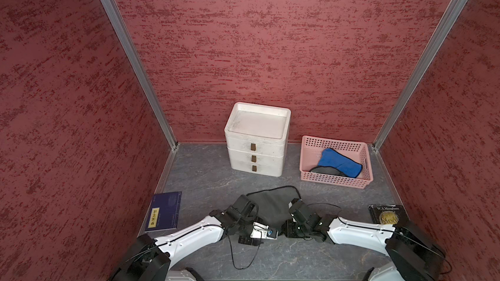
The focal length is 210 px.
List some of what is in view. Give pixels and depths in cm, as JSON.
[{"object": "blue grey dishcloth", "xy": [331, 161], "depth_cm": 114.1}, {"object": "white three-drawer storage unit", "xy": [257, 134], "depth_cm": 92.7}, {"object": "purple book", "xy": [164, 215], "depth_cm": 93.8}]
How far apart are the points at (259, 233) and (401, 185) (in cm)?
79.4
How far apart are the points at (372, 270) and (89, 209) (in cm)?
91.7
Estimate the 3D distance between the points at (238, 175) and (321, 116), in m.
0.537
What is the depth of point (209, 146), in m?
1.222
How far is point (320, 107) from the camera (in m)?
1.076
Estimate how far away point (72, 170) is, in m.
0.617
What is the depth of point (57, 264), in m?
0.577
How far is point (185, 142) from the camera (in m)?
1.259
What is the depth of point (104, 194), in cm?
74.4
